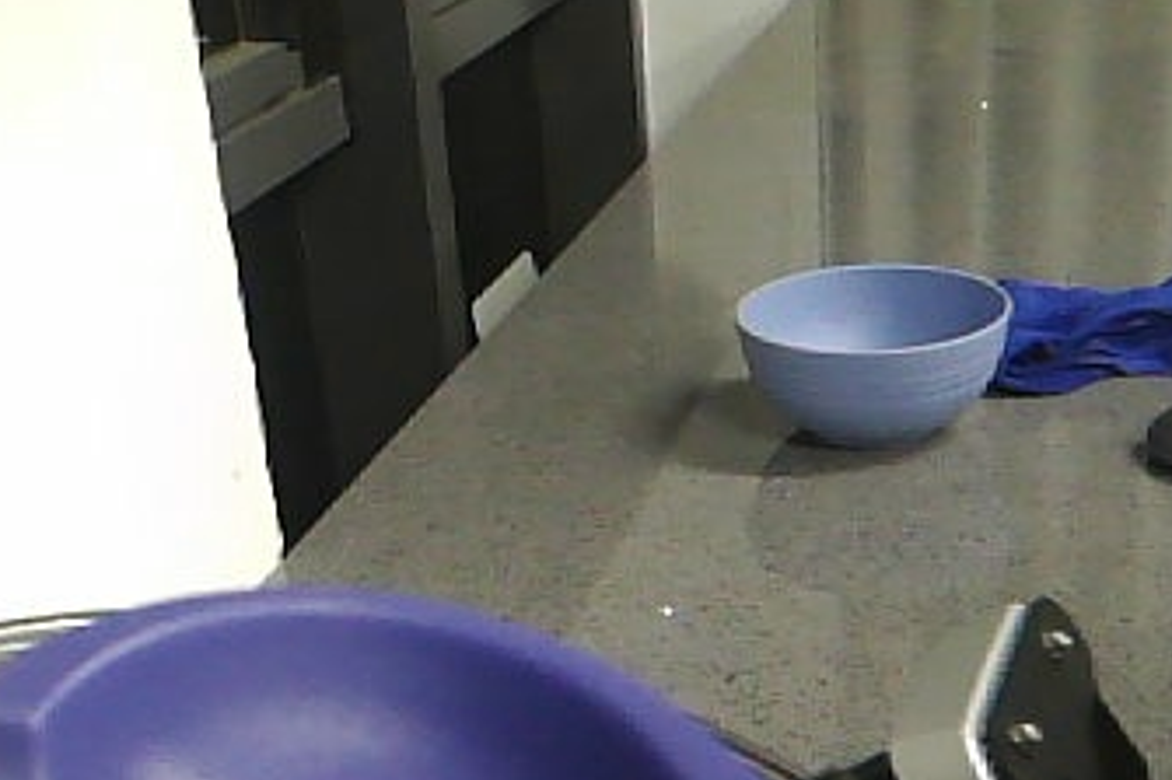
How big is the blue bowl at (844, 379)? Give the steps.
Physical size ≈ 12.7 cm
Opposite edges: (746, 355), (998, 355)
Size in the image = 998 - 746 = 252 px
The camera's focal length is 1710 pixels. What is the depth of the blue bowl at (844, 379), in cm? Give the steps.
Distance from the camera = focal length * physical size / size in the image = 1710 * 12.7 / 252 = 86.2 cm
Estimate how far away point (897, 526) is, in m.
0.850
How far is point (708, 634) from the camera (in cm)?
78.3
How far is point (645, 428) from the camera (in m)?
1.006
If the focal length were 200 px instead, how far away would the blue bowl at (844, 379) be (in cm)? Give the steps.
Distance from the camera = focal length * physical size / size in the image = 200 * 12.7 / 252 = 10.1 cm
